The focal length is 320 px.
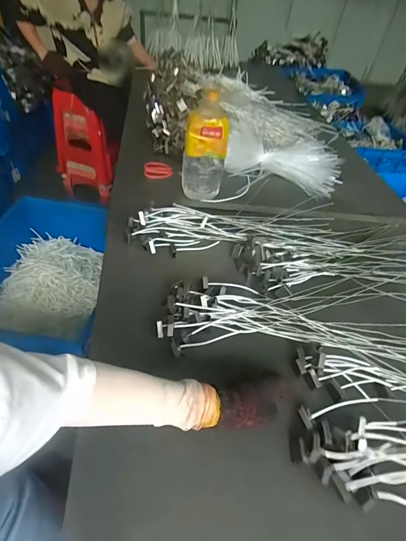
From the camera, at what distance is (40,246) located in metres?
1.108

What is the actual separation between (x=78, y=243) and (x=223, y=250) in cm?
64.1

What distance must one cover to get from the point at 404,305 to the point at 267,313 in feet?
1.166

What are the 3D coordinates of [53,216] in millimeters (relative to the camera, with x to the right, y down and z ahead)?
(-516, -184, 1093)

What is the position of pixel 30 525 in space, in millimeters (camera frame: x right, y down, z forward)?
(-233, 345, 417)

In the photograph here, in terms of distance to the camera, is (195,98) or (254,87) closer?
(195,98)

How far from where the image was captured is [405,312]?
0.741 meters

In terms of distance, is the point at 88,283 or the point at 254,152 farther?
the point at 254,152

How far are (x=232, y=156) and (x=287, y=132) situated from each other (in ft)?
1.705

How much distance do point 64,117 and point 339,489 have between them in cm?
214.2

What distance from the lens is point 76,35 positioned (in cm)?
158.0

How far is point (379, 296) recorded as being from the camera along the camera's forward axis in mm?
764

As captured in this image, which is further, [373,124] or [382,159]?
[373,124]

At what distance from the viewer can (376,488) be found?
0.462 meters

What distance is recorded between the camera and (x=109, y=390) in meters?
0.377

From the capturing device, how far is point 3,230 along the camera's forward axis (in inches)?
42.59

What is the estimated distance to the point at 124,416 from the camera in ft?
1.294

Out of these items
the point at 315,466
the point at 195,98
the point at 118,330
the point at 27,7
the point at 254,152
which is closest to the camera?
the point at 315,466

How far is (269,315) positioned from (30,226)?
35.56 inches

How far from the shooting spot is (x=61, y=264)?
3.512 feet

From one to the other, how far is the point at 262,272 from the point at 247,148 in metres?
0.599

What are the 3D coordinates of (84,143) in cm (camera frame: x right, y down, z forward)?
(-73.8, -78.9, 198.0)

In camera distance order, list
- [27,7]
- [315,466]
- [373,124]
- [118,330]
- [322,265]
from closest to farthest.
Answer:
[315,466], [118,330], [322,265], [27,7], [373,124]
